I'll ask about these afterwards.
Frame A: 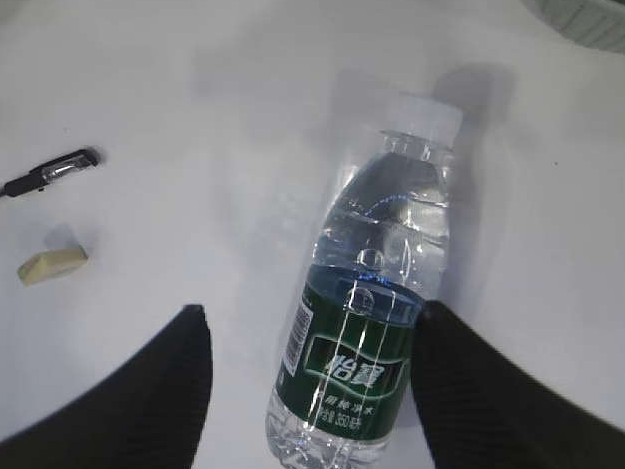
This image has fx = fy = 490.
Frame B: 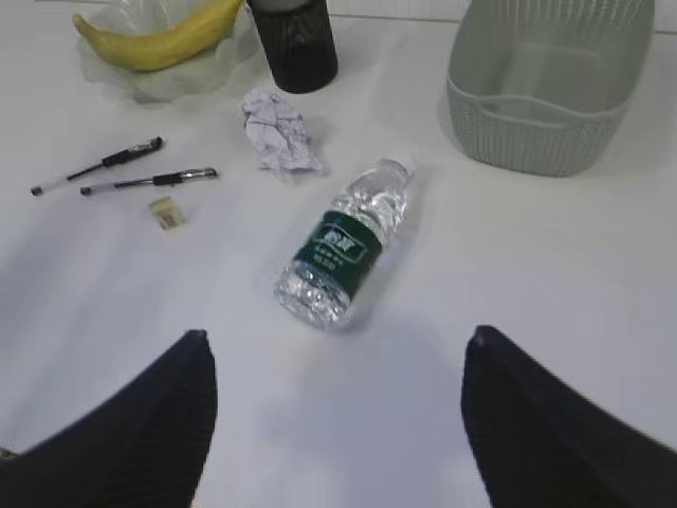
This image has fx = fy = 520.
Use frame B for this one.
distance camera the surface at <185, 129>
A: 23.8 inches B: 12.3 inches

A

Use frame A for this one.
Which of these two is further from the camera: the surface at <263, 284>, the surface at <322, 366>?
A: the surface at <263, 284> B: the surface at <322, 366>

A

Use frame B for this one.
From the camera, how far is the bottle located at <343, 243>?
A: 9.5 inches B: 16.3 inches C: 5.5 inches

B

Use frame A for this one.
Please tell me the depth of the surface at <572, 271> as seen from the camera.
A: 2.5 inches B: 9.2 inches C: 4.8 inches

B

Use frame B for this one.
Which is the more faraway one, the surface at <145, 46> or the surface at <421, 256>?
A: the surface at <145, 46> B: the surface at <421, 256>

A

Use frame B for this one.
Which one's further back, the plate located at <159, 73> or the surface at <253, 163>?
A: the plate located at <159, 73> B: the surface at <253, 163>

A

